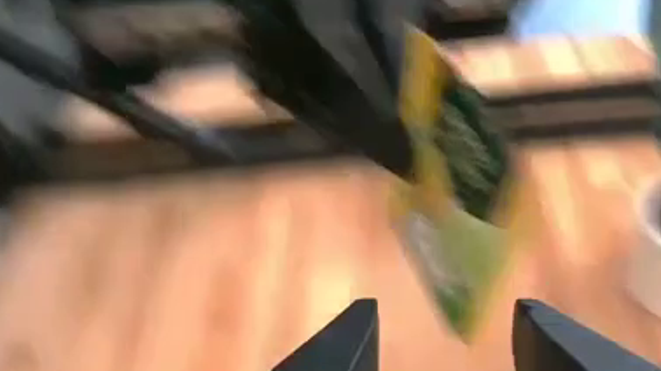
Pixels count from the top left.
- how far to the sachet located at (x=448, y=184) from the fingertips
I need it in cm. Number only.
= 6.4
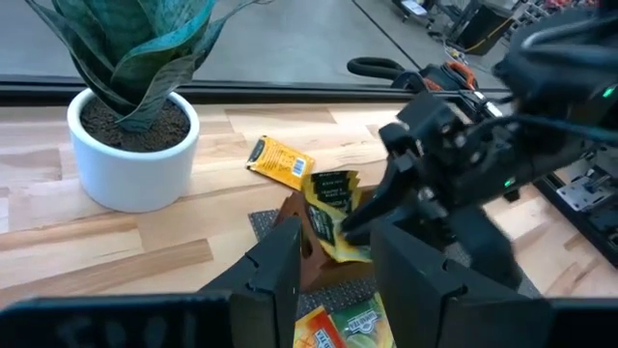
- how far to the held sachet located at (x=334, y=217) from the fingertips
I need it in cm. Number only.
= 18.1
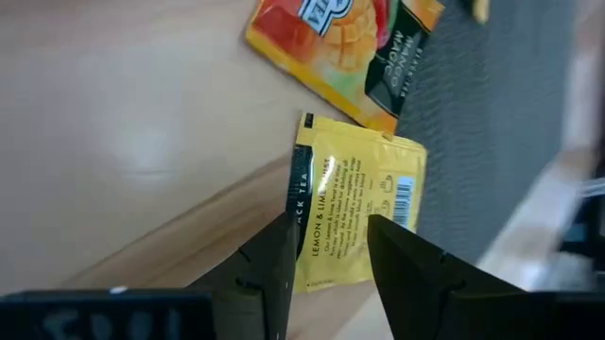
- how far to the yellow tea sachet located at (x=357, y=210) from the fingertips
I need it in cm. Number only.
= 1.8
